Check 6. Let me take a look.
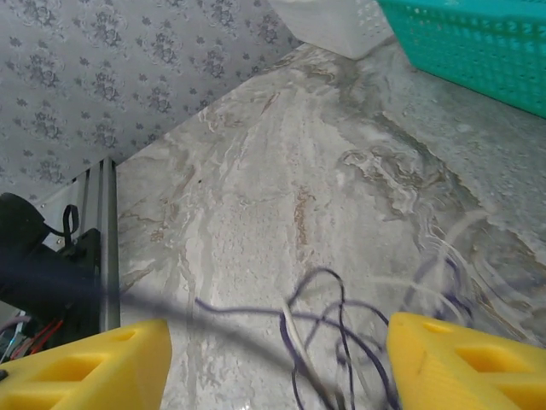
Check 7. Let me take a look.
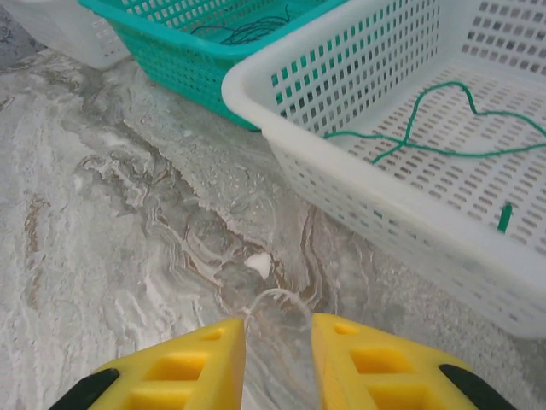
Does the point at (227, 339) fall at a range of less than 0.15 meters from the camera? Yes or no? yes
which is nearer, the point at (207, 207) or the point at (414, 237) It looks like the point at (414, 237) is nearer.
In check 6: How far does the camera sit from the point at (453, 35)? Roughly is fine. Looks like 0.27 meters.
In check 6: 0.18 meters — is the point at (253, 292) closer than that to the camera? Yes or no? no
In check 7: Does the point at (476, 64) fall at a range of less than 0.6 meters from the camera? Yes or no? yes
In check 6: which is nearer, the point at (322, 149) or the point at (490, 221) The closer one is the point at (490, 221).
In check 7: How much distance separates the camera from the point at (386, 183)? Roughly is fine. Looks like 0.14 meters.
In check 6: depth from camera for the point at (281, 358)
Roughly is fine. Somewhere near 0.23 meters.
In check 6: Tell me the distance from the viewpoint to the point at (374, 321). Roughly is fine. Close to 0.22 meters.
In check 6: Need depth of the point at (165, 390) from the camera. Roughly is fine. The point at (165, 390) sits about 0.25 meters away.
